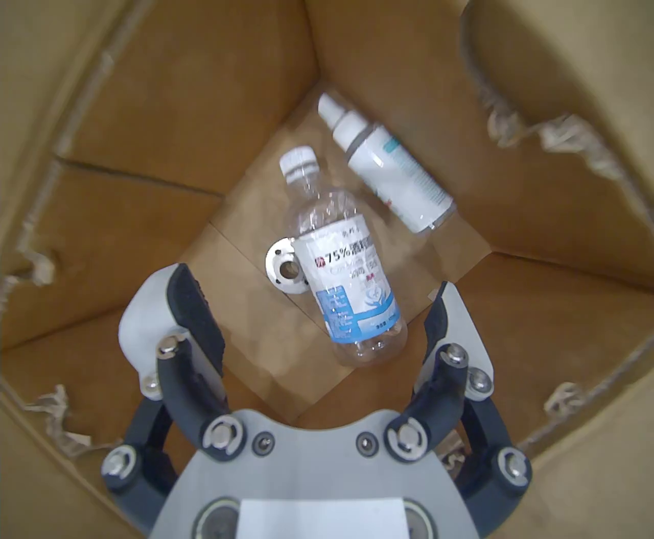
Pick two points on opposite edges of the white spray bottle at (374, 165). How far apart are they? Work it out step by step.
Physical span ~ 3.9 cm
Edges: (361, 179), (399, 142)
Span in pixels = sqrt((399 - 361)**2 + (179 - 142)**2) = 53 px
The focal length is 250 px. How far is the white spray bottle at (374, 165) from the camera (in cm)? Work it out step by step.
Depth = focal length * physical span / span in pixels = 250 * 3.9 / 53 = 18.4 cm
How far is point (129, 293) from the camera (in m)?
0.225
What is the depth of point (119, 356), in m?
0.197
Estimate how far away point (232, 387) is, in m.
0.264
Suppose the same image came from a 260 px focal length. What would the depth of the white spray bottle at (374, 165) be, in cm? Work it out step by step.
Depth = focal length * physical span / span in pixels = 260 * 3.9 / 53 = 19.1 cm
